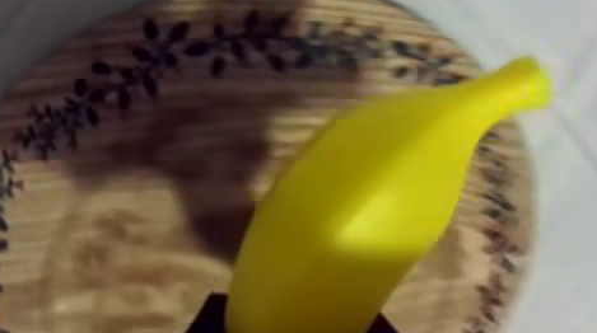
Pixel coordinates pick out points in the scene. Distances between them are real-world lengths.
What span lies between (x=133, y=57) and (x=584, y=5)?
0.785ft

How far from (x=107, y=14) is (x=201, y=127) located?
0.199ft

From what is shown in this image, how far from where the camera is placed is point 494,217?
0.828 ft

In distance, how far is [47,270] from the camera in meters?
0.20

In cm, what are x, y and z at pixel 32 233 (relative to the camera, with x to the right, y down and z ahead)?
(-11.6, 3.0, 19.2)

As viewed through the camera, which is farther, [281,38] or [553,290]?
[553,290]

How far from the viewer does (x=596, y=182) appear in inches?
11.31

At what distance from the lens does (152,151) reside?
19.6 cm

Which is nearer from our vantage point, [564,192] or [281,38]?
[281,38]

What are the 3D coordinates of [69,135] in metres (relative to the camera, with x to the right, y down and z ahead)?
(-0.091, -0.012, 0.181)

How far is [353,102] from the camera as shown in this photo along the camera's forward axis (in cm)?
21.1

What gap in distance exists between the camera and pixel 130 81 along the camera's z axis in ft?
0.59

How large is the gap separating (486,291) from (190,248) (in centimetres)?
17.4

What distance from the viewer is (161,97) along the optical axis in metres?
0.19

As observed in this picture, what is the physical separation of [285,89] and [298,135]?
0.87 inches

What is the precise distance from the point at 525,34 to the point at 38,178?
0.24 meters

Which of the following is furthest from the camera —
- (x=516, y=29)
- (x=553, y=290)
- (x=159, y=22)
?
(x=553, y=290)

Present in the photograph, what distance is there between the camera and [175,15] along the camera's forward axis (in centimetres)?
17.4

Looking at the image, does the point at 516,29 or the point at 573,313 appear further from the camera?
the point at 573,313

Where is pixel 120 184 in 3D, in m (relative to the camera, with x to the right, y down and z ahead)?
(-0.075, 0.008, 0.198)

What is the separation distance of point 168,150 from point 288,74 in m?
0.06

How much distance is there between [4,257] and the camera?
0.19 m

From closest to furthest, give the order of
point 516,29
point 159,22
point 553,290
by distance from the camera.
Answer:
point 159,22, point 516,29, point 553,290
